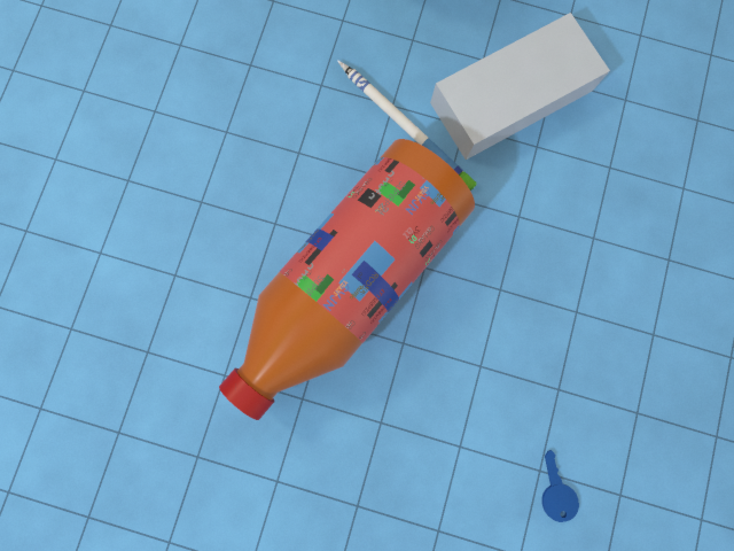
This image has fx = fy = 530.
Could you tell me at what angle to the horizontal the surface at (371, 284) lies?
29°.
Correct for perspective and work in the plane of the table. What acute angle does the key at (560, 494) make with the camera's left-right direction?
72°.
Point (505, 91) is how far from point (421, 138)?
6 cm.
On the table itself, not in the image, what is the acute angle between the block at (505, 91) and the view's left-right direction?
29°.
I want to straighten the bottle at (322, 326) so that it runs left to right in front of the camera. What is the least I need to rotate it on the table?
50°.
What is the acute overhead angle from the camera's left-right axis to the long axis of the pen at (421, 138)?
45°.
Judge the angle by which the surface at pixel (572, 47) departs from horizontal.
0°.
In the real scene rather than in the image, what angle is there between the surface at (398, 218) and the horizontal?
8°.
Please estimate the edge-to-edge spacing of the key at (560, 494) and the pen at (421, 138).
17 cm.
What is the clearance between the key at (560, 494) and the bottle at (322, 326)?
13 cm.
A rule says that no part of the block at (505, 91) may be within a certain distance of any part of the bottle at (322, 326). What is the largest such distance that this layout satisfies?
4 cm.
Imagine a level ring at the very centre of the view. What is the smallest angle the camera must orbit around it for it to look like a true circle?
9°.
